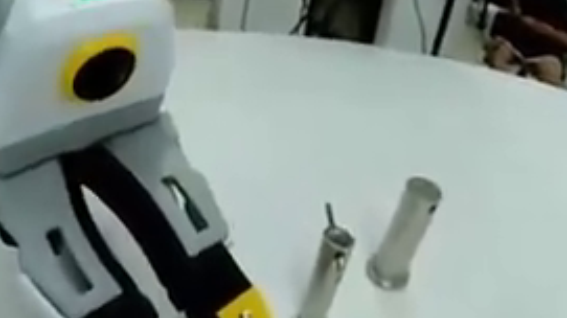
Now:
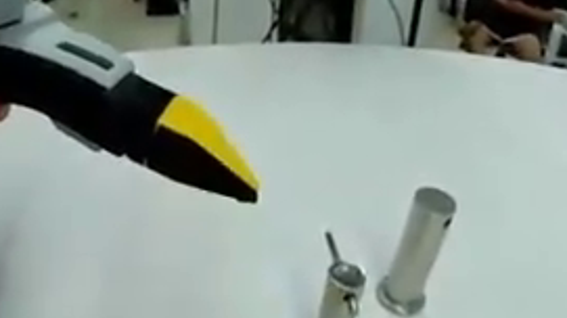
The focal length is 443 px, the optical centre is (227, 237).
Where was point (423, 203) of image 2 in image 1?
[413, 191]
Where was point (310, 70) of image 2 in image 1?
[331, 65]
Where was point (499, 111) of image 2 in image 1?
[504, 125]
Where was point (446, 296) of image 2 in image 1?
[429, 279]
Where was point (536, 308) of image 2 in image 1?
[511, 302]
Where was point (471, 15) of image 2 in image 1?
[497, 31]
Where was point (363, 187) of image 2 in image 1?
[365, 176]
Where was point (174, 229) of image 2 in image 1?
hidden
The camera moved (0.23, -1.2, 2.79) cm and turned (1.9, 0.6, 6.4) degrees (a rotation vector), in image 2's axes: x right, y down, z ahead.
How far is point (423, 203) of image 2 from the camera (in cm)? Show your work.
Same point in image 1: (413, 191)
Lens distortion: too large to triangulate
Depth by eye ≈ 17.4 cm
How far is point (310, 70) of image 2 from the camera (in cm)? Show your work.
Same point in image 1: (331, 65)
Lens distortion: too large to triangulate
Depth by eye ≈ 44.0 cm
